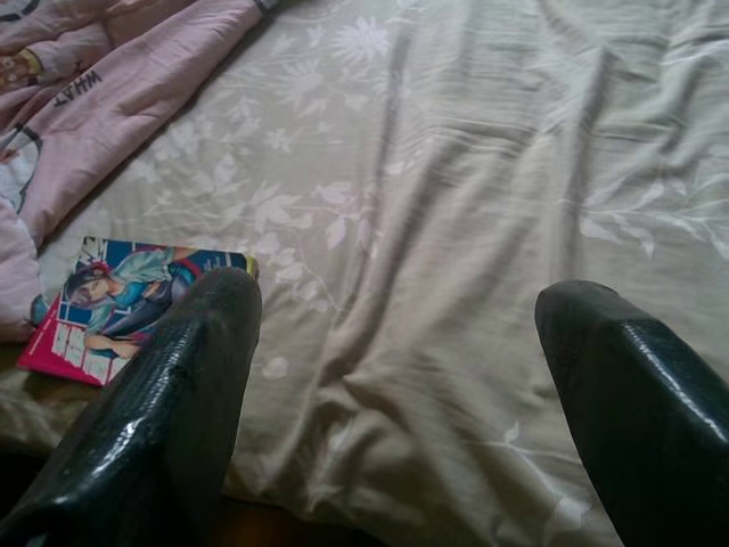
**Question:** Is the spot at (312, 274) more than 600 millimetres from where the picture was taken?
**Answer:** no

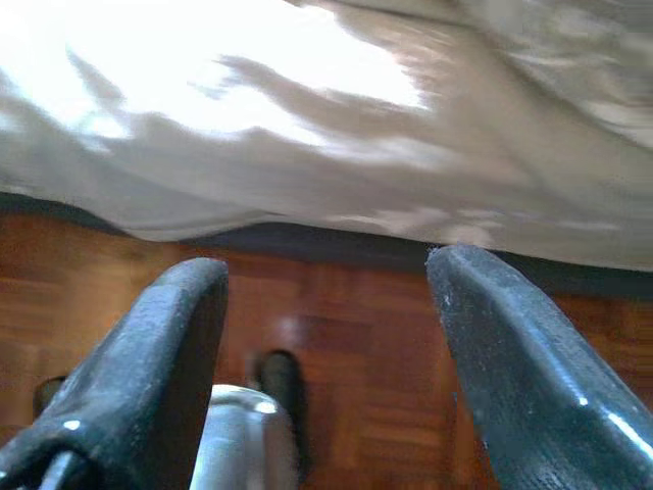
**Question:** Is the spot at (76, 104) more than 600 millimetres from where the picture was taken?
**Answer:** no

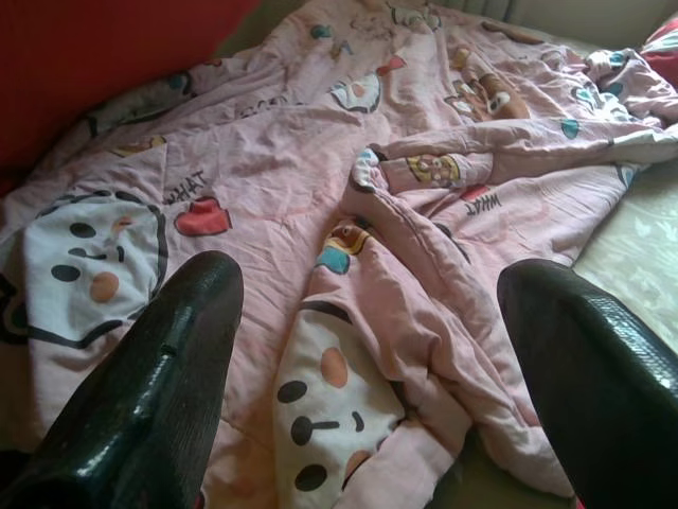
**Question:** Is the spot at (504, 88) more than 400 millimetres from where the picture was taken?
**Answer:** yes

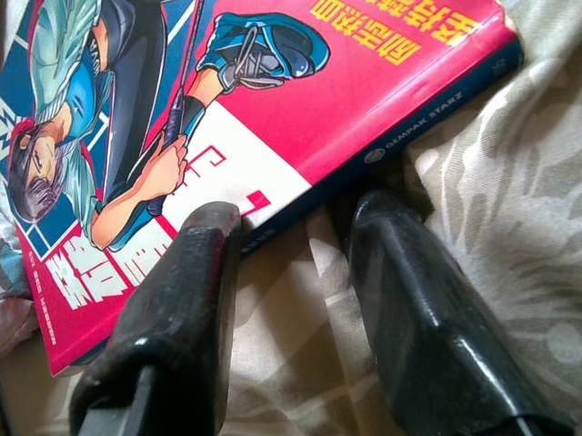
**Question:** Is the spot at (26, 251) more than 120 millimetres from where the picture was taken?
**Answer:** yes

